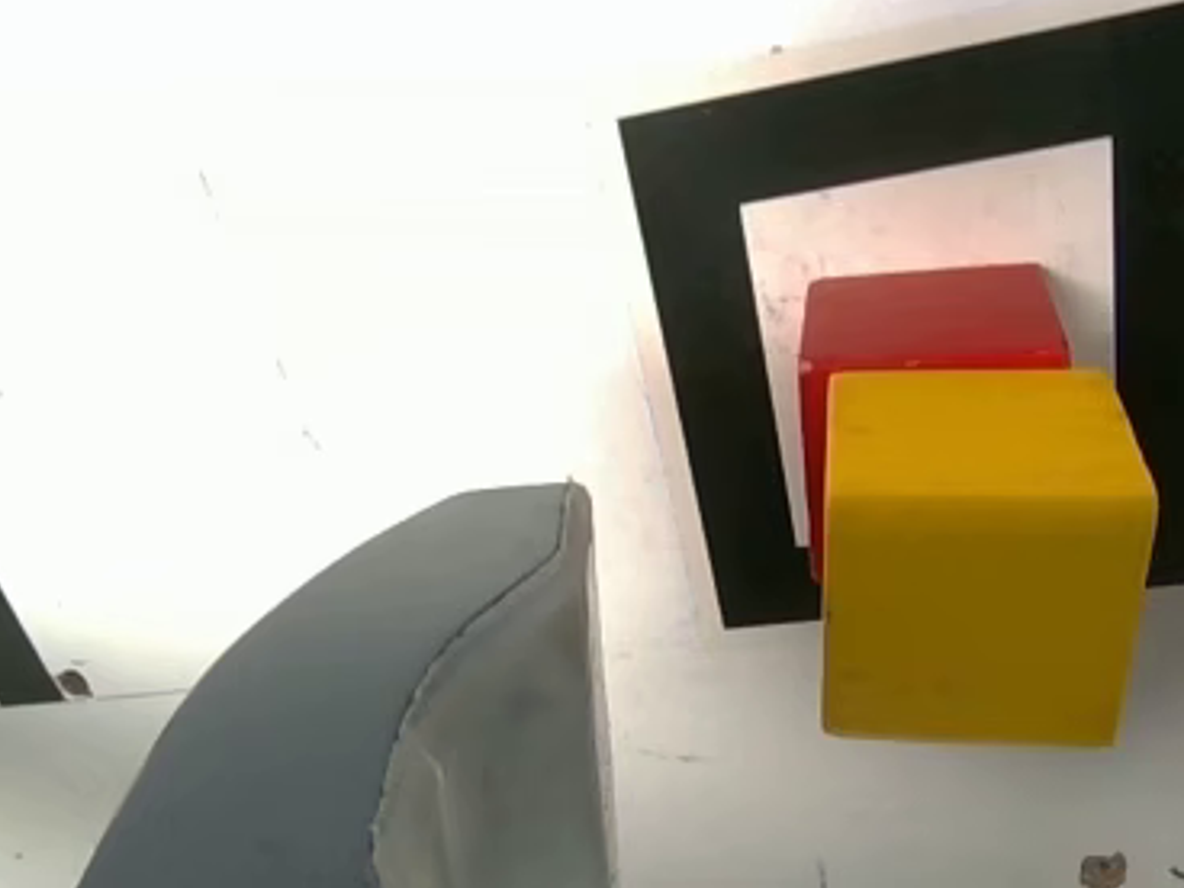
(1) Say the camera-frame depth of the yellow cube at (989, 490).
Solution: Approximately 15.7cm
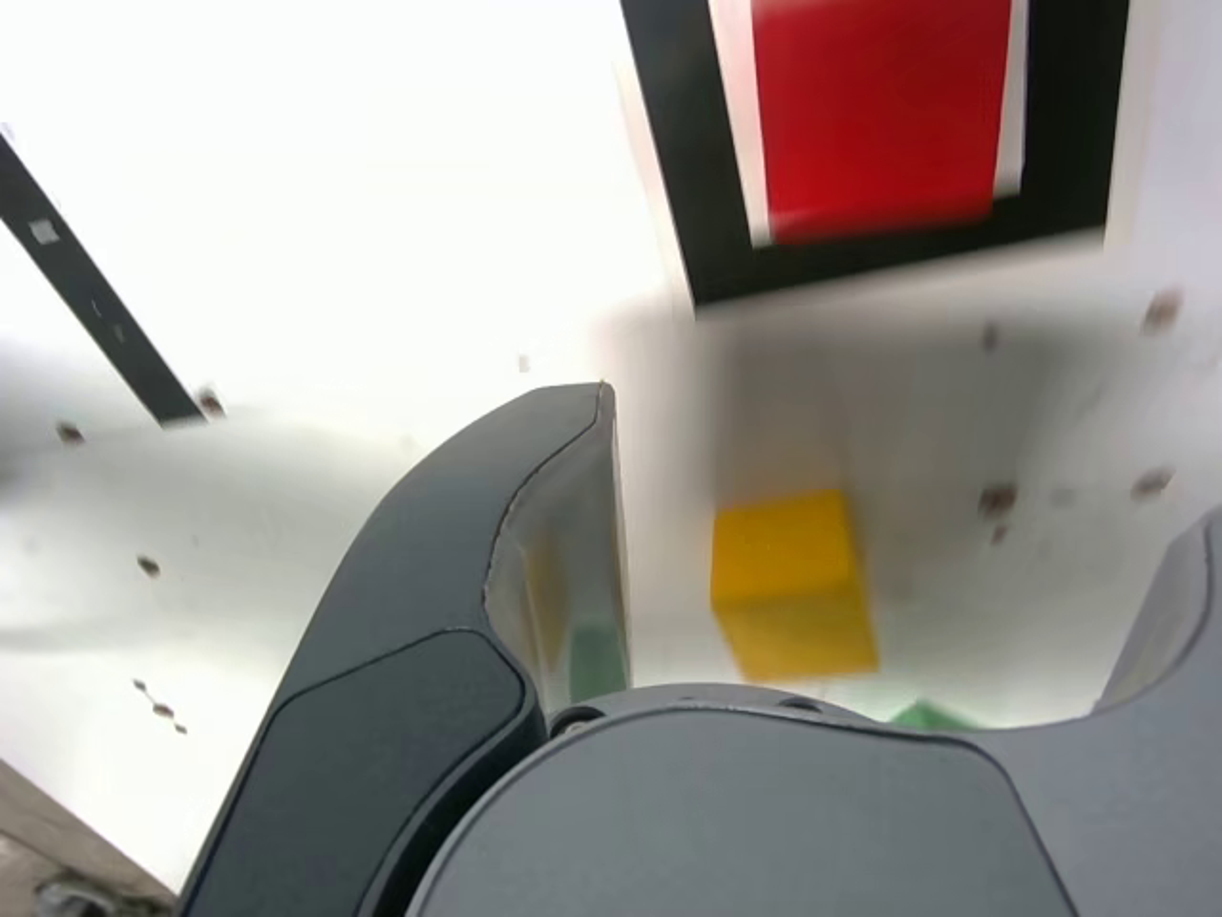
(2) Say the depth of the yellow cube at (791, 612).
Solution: Approximately 20.8cm
